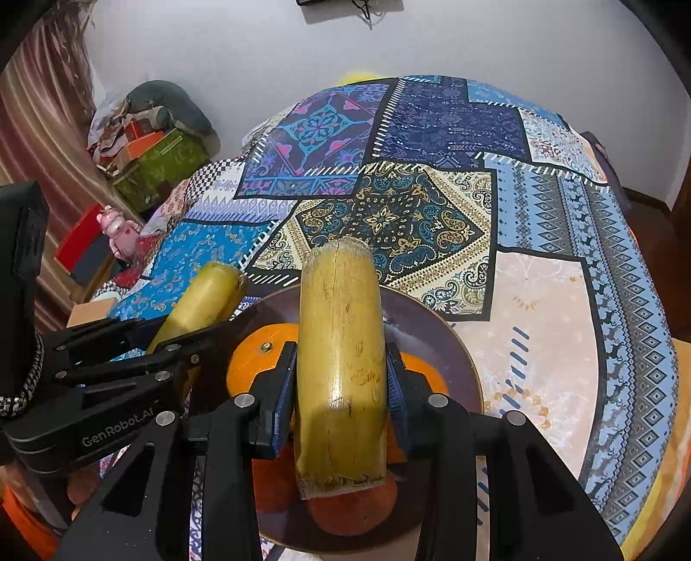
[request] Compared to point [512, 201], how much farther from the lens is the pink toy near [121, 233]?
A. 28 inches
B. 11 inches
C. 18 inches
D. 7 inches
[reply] C
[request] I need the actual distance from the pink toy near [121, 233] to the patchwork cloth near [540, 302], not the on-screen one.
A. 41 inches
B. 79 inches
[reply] A
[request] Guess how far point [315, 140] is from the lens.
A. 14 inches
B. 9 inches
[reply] A
